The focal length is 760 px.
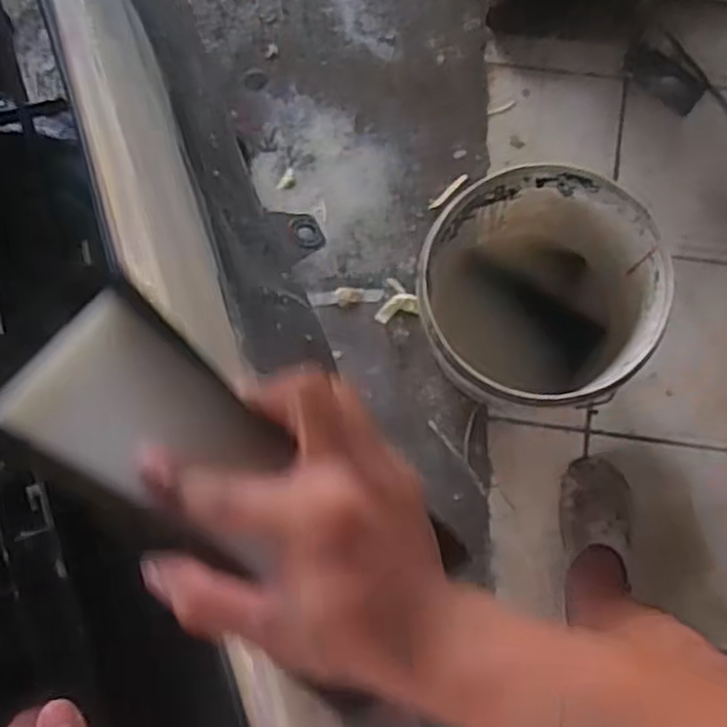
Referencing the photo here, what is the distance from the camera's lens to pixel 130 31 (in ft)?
1.357

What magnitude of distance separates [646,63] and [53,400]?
52.43 inches

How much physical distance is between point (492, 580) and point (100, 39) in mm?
1033

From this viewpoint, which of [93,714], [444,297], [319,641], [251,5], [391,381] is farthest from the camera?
[251,5]

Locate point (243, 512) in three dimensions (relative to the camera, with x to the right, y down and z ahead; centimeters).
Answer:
(-4.9, 6.1, 31.4)

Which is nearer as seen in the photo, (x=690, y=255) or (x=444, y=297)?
(x=444, y=297)

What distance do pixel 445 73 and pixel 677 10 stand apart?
441mm

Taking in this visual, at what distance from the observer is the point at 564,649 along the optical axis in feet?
1.023

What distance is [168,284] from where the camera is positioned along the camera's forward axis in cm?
37.4

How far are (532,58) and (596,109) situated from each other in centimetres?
15.1

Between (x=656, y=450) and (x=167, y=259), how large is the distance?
3.461ft

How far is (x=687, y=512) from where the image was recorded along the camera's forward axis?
1.231m

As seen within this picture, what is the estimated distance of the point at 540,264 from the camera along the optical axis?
1.227m

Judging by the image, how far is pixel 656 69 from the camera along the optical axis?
135.0 centimetres

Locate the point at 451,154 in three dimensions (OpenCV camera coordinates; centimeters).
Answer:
(15.4, -36.4, 133.0)

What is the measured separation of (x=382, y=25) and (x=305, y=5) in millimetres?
151

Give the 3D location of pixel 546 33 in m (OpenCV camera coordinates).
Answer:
(0.325, -0.585, 1.355)

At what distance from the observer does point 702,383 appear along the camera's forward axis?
4.141 feet

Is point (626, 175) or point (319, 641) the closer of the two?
point (319, 641)

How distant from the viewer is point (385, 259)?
131.8 cm

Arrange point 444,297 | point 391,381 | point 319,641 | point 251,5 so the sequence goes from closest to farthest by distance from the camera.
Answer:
1. point 319,641
2. point 444,297
3. point 391,381
4. point 251,5

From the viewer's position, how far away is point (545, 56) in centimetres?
136.8
